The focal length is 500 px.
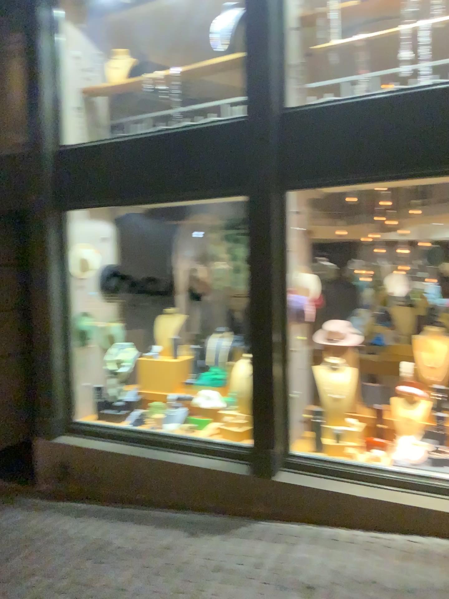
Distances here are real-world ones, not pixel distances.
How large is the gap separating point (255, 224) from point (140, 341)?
209cm

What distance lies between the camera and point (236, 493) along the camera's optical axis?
11.3 ft

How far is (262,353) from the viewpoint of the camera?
11.1ft

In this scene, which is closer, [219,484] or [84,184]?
[219,484]

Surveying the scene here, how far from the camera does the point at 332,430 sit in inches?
136

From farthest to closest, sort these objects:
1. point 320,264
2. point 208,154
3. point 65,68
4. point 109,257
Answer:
1. point 109,257
2. point 65,68
3. point 320,264
4. point 208,154

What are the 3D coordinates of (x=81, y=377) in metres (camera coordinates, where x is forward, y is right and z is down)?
(4.36, -1.24, 0.73)

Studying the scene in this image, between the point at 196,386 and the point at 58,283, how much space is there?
1.53 metres

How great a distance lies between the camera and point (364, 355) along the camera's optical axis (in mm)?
3648

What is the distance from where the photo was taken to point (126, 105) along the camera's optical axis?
14.8 feet

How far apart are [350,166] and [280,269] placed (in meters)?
0.78

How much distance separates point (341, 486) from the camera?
3.12 meters

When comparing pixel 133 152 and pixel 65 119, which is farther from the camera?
pixel 65 119

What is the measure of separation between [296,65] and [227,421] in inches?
107

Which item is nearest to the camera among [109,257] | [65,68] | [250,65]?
[250,65]

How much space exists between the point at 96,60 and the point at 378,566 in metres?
4.43

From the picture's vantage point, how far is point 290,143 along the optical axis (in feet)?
10.7

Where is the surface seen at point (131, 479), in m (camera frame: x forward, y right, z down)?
(3.87, -0.72, 1.45)

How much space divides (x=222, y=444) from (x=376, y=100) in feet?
8.33

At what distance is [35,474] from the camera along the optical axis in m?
4.47

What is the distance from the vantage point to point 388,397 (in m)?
3.62

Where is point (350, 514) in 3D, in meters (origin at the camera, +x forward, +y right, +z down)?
(3.07, 0.78, 1.37)

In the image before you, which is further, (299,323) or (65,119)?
(65,119)
